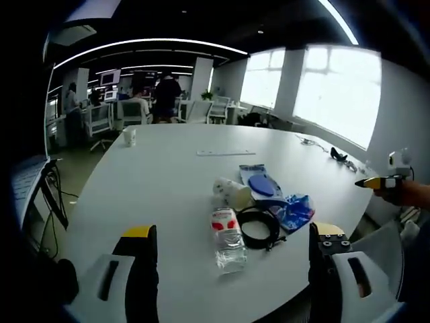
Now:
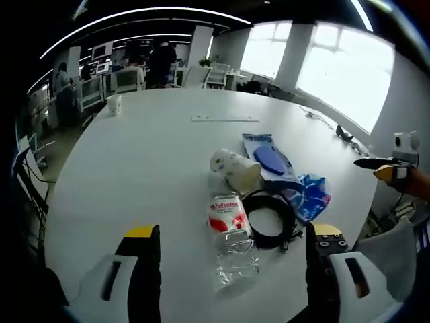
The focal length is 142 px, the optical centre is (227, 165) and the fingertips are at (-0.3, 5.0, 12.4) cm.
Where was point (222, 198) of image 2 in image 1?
[221, 210]
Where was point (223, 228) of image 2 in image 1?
[221, 228]
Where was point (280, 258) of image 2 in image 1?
[266, 257]
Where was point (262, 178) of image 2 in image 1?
[253, 198]
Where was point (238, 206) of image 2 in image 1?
[232, 215]
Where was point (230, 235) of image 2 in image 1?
[226, 235]
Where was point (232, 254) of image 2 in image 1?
[228, 250]
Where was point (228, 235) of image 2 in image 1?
[224, 235]
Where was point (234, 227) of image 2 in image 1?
[228, 227]
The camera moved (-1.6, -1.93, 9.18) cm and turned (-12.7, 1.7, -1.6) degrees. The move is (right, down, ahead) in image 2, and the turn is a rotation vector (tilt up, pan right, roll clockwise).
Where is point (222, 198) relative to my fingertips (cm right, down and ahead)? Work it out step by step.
Same point in image 1: (221, 210)
Lens distortion: small
Without the rotation = (221, 210) rotated by (12.7, -1.7, 1.6) degrees = (216, 177)
Shift in y = 177 - 198 = -21 px
Pixels from centre = 177 - 165 = 12 px
Depth = (focal length × move down - pixels from centre × move ahead) / shift = (142 × (-1.93) - 12 × 9.18) / (-21) = (-274.06 - 110.16) / (-21) = -384.22 / (-21) = 18.3 cm
Right of the camera = (x - centre x) × depth / focal length = (222 - 227) × 18.3 / 142 = -0.6 cm
Down from the camera = (y - centre y) × depth / focal length = (198 - 165) × 18.3 / 142 = 4.3 cm
From the fingertips = (right, down, depth) - fingertips = (-0.6, 4.3, 18.3) - (-0.3, 5.0, 12.4) = (-0.3, -0.7, 5.9) cm
Between the fingers? no
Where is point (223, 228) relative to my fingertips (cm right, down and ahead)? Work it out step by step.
Same point in image 1: (221, 228)
Lens distortion: small
Without the rotation = (221, 228) rotated by (12.7, -1.7, 1.6) degrees = (216, 193)
Shift in y = 193 - 228 = -35 px
Pixels from centre = 193 - 165 = 28 px
Depth = (focal length × move down - pixels from centre × move ahead) / shift = (142 × (-1.93) - 28 × 9.18) / (-35) = (-274.06 - 257.04) / (-35) = -531.1 / (-35) = 15.2 cm
Right of the camera ≈ -0.5 cm
Down from the camera ≈ 7.2 cm
From the fingertips = (right, down, depth) - fingertips = (-0.5, 7.2, 15.2) - (-0.3, 5.0, 12.4) = (-0.2, 2.2, 2.8) cm
Between the fingers? no
